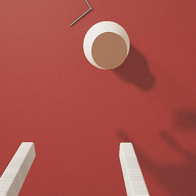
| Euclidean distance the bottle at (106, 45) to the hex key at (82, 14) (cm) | 14 |
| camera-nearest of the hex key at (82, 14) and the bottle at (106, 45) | bottle |
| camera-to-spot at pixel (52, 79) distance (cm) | 30 |
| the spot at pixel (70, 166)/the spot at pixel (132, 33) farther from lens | spot at pixel (70, 166) |
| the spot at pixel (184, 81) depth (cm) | 30 |
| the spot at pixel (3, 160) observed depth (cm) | 36 |
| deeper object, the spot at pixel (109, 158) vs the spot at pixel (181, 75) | spot at pixel (109, 158) |
